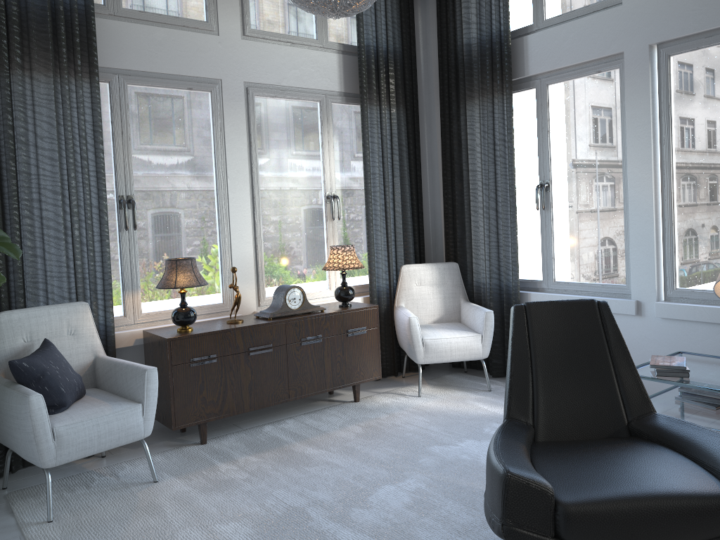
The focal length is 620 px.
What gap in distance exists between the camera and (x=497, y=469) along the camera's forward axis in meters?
1.80

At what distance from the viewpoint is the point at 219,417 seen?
3.37 meters

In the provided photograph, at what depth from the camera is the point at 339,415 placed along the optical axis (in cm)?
374

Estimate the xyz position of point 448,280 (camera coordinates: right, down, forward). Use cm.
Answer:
(65, 26, 456)

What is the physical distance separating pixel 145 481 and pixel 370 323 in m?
1.65

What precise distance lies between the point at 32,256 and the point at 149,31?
1.45 meters

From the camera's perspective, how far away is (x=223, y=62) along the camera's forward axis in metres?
3.91

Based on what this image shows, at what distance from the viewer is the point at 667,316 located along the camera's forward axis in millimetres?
3544

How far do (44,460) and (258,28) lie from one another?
2.83 m

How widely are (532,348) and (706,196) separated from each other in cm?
178

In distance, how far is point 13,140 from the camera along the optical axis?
122 inches

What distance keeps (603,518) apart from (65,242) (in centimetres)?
275

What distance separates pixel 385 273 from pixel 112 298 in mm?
1930

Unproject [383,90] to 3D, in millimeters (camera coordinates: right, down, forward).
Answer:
(170, -1119, 4508)

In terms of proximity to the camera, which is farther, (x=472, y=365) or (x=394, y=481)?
(x=472, y=365)

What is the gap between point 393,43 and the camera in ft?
15.1

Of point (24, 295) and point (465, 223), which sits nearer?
point (24, 295)

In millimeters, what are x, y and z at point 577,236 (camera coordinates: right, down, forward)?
(1423, -55, 4074)

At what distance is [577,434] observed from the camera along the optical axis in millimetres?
2266

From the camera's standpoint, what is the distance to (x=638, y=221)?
3677 millimetres

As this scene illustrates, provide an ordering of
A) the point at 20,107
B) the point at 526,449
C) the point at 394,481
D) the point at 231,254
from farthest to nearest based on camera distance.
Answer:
the point at 231,254 > the point at 20,107 > the point at 394,481 > the point at 526,449

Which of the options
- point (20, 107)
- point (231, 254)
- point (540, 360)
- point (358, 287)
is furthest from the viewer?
point (358, 287)

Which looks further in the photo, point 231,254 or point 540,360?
point 231,254
